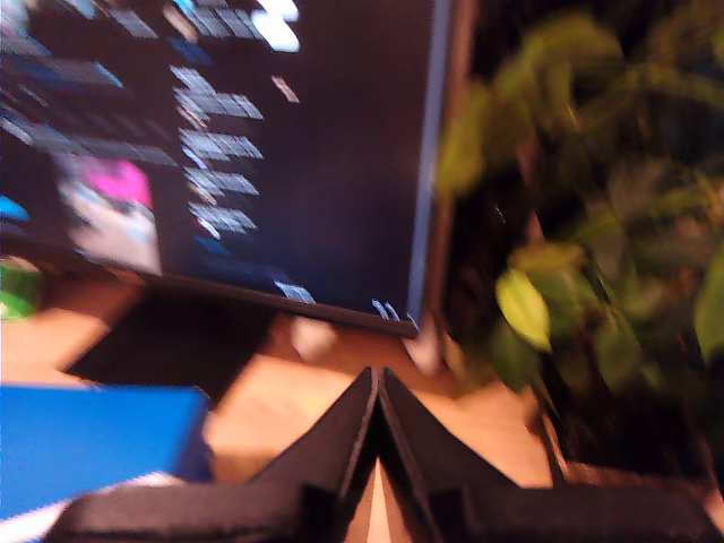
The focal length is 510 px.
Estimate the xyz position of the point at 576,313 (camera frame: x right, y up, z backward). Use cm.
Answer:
(14.2, -2.9, -35.2)

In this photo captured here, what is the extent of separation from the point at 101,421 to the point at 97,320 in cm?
29.7

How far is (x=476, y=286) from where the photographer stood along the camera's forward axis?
491 millimetres

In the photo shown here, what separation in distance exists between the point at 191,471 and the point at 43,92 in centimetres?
32.6

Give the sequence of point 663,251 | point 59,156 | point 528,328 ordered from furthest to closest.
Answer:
1. point 59,156
2. point 528,328
3. point 663,251

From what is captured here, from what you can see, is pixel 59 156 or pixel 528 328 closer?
pixel 528 328

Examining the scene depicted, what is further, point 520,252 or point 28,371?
point 28,371

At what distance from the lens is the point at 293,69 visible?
0.356 m

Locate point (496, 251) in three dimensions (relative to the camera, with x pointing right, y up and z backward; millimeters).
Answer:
(114, 18, -461)

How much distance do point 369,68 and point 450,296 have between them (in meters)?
0.257

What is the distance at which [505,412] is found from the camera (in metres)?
0.510

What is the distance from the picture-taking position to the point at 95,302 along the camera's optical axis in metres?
0.632

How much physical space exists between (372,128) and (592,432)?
0.322 m

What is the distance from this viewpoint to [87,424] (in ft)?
1.122

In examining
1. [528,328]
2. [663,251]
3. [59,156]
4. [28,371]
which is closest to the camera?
[663,251]

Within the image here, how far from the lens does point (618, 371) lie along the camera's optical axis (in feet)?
1.103

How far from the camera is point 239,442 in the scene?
471mm

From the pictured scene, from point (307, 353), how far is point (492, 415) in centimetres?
20.4

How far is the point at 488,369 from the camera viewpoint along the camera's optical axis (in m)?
0.513

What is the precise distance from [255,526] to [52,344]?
0.617 meters

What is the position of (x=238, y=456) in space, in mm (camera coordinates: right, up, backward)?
(-116, -164, -458)

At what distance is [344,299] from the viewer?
1.408ft

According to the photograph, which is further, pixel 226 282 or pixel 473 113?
pixel 226 282
